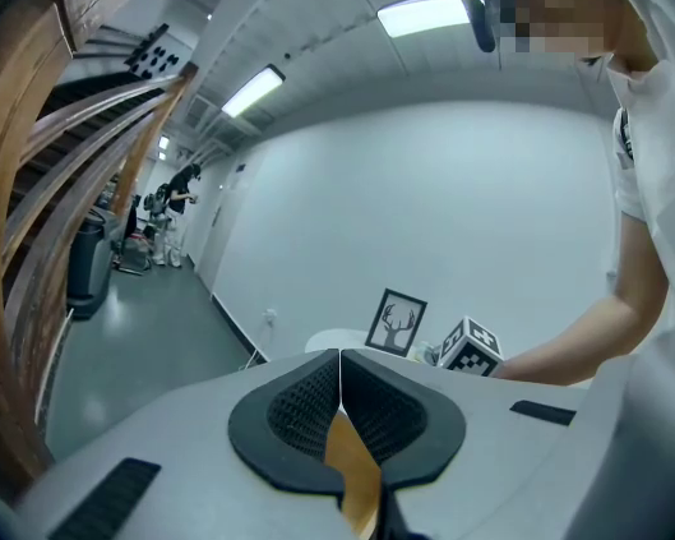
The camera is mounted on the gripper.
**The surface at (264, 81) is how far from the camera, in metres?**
1.2

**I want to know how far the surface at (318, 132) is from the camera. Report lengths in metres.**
1.6

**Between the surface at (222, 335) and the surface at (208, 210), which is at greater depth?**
surface at (208, 210)

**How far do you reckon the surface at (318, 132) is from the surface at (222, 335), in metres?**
2.1

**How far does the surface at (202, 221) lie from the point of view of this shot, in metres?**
3.2

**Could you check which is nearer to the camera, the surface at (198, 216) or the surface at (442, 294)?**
surface at (442, 294)

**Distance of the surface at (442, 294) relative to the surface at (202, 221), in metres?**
4.0

